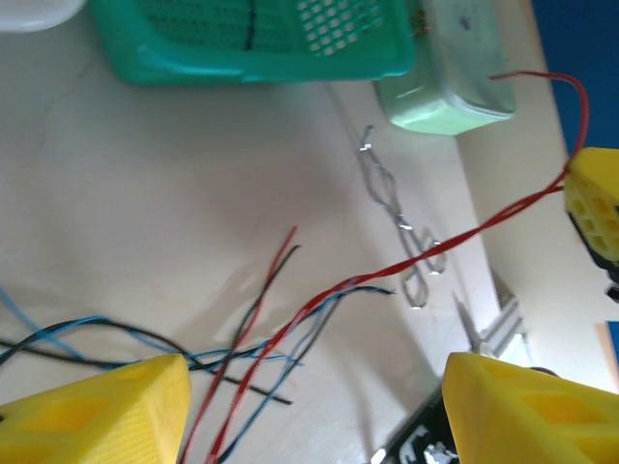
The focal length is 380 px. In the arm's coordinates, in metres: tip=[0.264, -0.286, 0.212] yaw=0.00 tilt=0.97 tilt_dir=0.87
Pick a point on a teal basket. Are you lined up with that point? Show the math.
Teal basket: pixel (158, 41)
Going straight down, the gripper lands at: (100, 344)
Error right in the image ≈ -0.018 m (measured in the arm's xy plane; from this camera angle, the point appears right of the landing spot)
Error up in the image ≈ 0.141 m
Image right, in the arm's axes = (cos(yaw), sin(yaw)) = (cos(0.00), sin(0.00)) = (1.000, 0.000)
Image up, in the arm's axes = (-sin(yaw), cos(yaw)) = (0.000, 1.000)
Move = error right × image right + error up × image up = -0.018 × (1.000, 0.000) + 0.141 × (0.000, 1.000) = (-0.018, 0.141) m
New position = tip + move = (0.264, -0.286) + (-0.018, 0.141) = (0.246, -0.145) m
Distance to move = √((-0.018)² + 0.141²) = 0.142 m
Lined up (within 0.02 m)? 0.142 ≥ 0.02, so no
